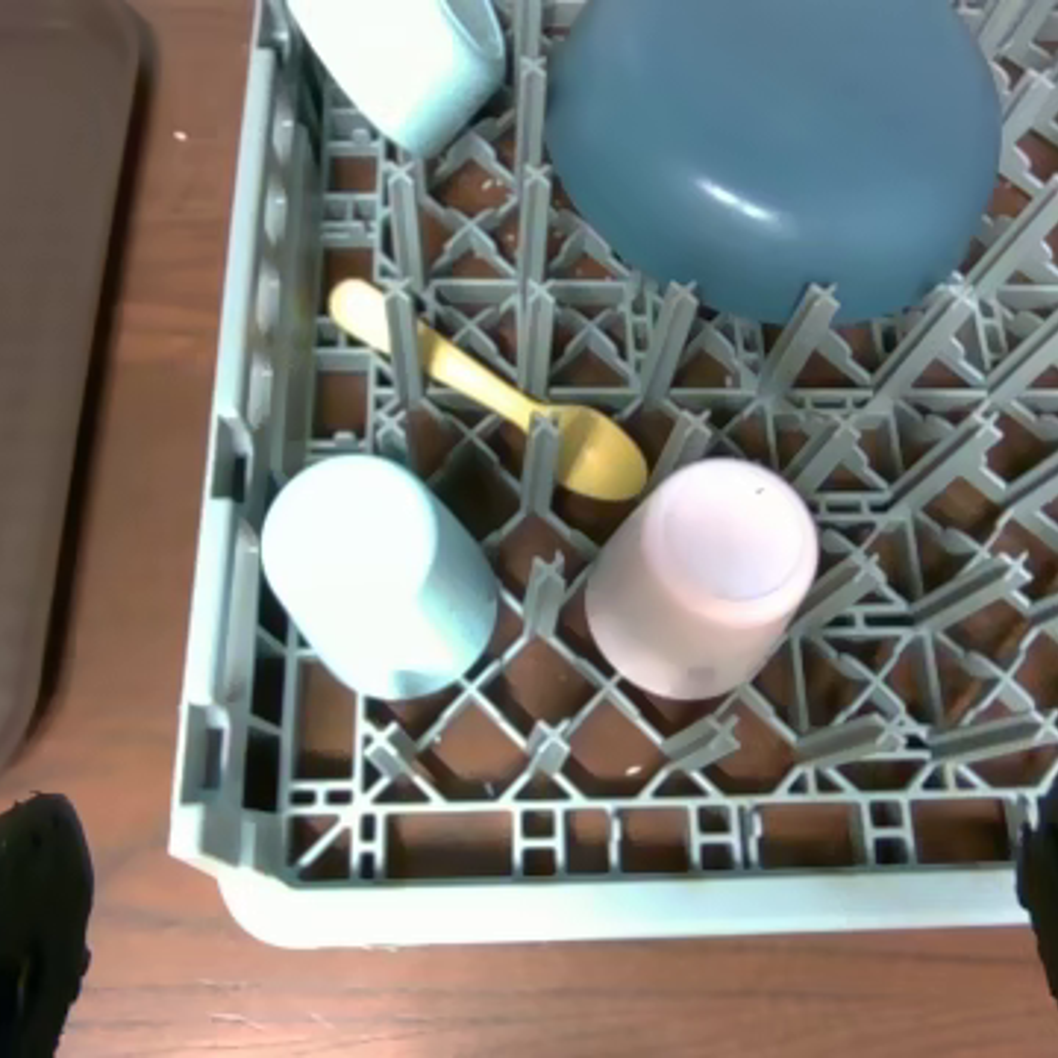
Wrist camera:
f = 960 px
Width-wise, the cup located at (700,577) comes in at 59 millimetres.
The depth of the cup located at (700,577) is 293 millimetres.
